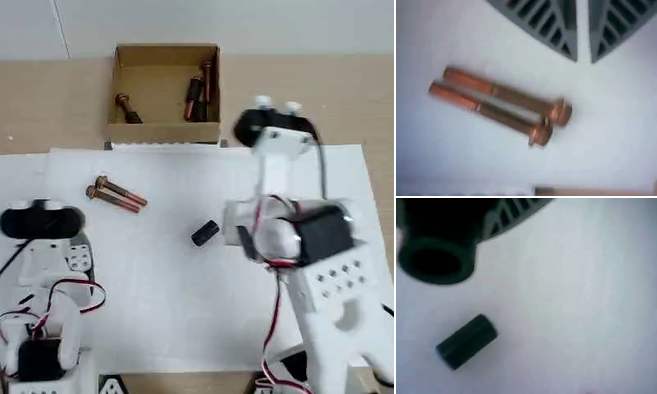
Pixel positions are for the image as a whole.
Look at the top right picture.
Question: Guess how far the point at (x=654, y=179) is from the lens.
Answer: 178mm

